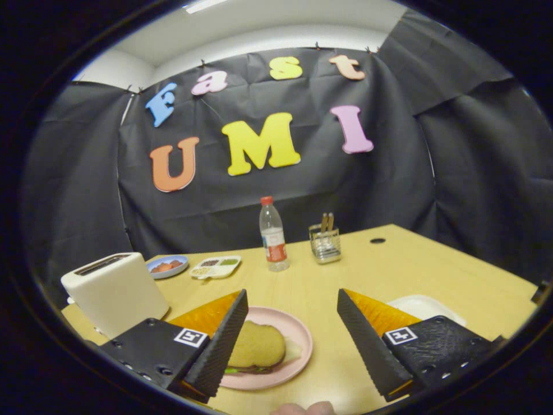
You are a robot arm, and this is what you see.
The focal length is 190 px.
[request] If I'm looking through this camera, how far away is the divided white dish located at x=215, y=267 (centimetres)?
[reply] Approx. 56.4cm.
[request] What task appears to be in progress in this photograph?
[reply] A gripper appears to be positioned to handle a sandwich on a plate, possibly as part of preparing or serving food.
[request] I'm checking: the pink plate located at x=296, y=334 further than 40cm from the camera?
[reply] No.
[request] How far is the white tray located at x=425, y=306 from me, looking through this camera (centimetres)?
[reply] Approx. 17.1cm.
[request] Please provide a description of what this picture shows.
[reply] A two-fingered gripper is held over a light wooden table bearing a sandwich on a pink plate, a white toaster, a bottle with a red cap and other dishes, with colourful letters reading "Fast UMI" on a dark curtain behind.
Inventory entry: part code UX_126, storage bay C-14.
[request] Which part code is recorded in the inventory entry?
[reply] The recorded part code is UX_126.
